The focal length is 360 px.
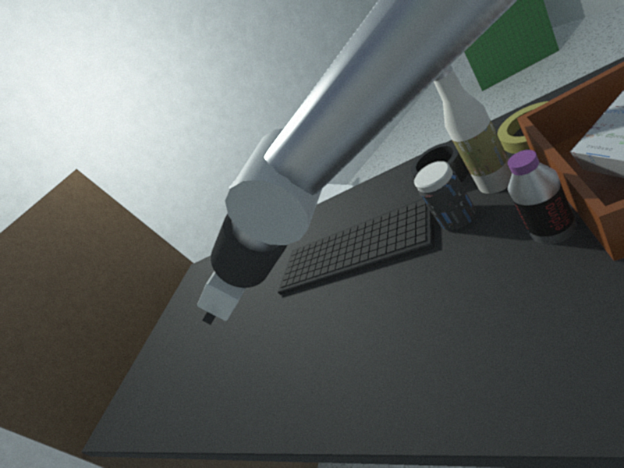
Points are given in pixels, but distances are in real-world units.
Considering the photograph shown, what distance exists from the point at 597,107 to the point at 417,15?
518 millimetres

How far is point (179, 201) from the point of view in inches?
94.43

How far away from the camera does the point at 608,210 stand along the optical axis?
0.370 meters

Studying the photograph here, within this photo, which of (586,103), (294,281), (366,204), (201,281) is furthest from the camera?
(201,281)

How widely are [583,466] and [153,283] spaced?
115.6 centimetres

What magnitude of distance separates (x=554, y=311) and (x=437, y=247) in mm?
209

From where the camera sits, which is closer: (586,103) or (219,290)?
(219,290)

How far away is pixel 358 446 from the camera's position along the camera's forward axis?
0.449m

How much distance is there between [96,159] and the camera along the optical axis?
2128mm

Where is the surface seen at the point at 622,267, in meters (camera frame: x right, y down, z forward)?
(0.346, 0.037, 0.397)

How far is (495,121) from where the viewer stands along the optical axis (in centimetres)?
73.1

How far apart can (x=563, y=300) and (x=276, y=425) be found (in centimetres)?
43.4

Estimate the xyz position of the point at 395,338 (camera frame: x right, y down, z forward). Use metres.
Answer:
(0.123, 0.153, 0.524)

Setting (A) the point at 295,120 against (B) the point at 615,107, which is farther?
(B) the point at 615,107

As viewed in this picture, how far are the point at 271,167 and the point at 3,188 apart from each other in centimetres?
233.0

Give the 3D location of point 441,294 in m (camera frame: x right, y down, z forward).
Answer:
(0.191, 0.089, 0.525)

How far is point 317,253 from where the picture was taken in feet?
2.580

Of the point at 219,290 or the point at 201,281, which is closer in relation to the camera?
the point at 219,290

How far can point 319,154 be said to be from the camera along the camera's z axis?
10.25 inches

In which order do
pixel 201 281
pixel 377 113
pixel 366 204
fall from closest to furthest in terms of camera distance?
pixel 377 113, pixel 366 204, pixel 201 281

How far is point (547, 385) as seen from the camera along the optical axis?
366 millimetres

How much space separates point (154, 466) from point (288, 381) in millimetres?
701

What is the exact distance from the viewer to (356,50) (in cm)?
21.3
